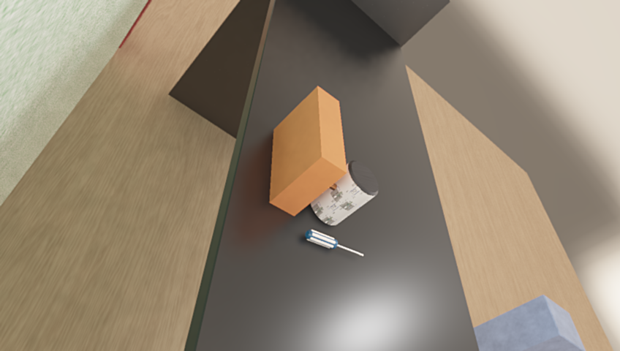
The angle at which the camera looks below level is 31°.
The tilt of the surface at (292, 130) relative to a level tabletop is 90°.
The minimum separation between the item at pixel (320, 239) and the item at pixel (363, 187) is 3.6 cm.
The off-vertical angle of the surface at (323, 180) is 0°.
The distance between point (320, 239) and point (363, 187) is 11.3 cm.
